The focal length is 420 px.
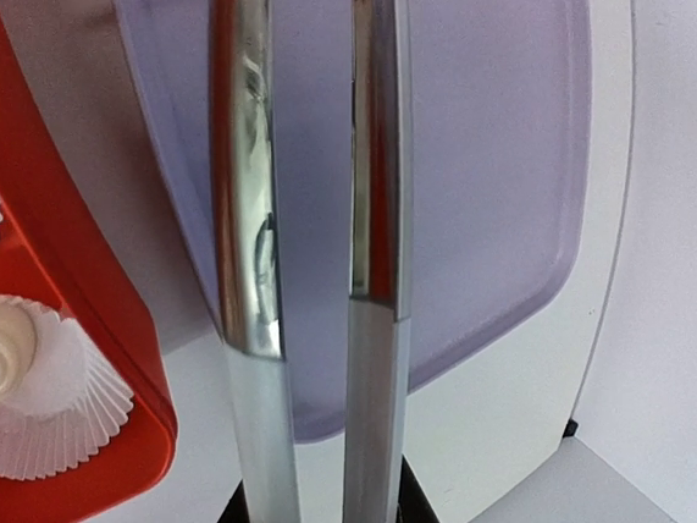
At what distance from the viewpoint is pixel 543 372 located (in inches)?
13.18

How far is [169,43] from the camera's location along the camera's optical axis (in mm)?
107

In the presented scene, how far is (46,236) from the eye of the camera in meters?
0.07

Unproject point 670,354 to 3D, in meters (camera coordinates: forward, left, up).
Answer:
(0.345, -0.340, -0.097)

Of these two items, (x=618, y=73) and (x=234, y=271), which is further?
(x=618, y=73)

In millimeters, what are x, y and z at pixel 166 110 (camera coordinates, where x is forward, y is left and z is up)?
(114, 55, 46)

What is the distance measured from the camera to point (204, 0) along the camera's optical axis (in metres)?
0.11

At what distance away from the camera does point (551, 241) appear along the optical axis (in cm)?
24.8

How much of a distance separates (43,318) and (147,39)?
0.317 feet

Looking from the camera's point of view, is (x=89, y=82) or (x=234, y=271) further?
(x=89, y=82)

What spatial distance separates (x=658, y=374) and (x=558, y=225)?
28.2 cm

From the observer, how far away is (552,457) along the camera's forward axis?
501 millimetres

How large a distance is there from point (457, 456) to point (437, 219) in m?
0.23

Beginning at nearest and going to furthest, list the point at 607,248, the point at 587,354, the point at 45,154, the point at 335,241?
1. the point at 45,154
2. the point at 335,241
3. the point at 607,248
4. the point at 587,354

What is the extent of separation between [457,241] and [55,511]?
0.20 m

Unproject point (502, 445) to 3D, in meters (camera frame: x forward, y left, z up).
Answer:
(0.360, -0.149, -0.176)

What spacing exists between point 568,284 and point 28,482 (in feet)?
1.13

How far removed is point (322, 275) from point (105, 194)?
0.09 m

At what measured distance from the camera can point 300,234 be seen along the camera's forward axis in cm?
15.7

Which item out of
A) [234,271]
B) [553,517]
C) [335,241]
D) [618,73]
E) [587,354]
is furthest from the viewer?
[553,517]

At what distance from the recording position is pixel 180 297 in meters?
0.14

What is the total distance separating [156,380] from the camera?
100mm

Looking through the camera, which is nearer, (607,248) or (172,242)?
(172,242)
